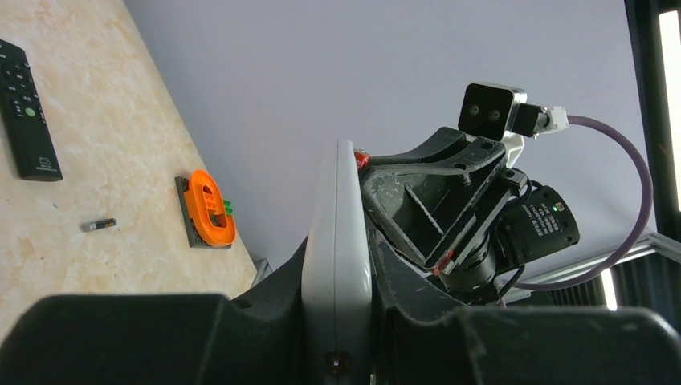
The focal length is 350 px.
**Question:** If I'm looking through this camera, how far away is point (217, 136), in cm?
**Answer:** The camera is 77.4 cm from point (217, 136).

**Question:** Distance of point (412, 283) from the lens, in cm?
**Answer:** Point (412, 283) sits about 9.5 cm away.

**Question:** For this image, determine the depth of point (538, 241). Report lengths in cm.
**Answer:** 28.2 cm or so.

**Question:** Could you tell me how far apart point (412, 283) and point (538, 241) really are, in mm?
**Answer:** Around 234 mm.

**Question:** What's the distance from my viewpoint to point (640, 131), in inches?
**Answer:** 30.9 in.

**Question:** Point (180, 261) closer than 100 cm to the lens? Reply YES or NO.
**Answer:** YES

